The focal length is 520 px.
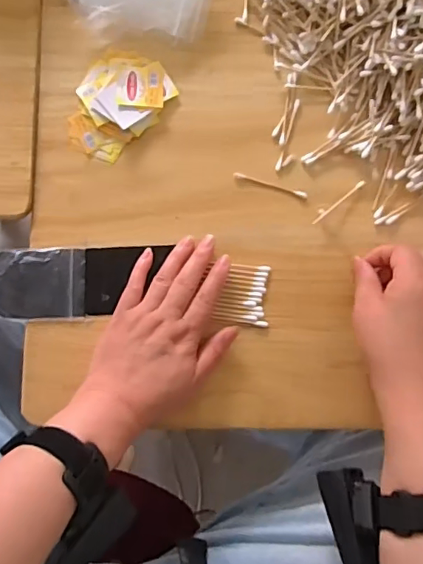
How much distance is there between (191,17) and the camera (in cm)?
47.5

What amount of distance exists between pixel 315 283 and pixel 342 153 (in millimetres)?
125

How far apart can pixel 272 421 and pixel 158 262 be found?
0.17 meters

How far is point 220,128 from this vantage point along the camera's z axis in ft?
1.60

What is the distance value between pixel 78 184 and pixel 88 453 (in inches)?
9.16

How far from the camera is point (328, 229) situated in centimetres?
49.5

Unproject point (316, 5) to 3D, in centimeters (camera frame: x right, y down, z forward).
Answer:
(9.6, -25.7, 48.1)

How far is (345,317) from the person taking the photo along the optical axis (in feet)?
1.60

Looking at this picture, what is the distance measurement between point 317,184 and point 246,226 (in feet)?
0.25

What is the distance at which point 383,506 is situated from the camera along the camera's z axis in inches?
16.05

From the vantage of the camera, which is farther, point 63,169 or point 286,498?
point 286,498

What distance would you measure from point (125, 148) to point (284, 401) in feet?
0.88

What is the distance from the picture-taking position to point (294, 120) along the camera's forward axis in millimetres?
496

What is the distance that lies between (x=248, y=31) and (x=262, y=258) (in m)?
0.22

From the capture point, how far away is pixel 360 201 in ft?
1.64

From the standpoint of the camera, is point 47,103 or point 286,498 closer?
point 47,103

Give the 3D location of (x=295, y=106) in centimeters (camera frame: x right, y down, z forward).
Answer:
(7.8, -16.7, 49.6)

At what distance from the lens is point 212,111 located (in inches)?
19.23

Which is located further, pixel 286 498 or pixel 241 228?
pixel 286 498

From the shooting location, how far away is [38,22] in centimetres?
46.6

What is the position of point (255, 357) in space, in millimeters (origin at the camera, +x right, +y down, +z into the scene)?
(37, 66, 483)
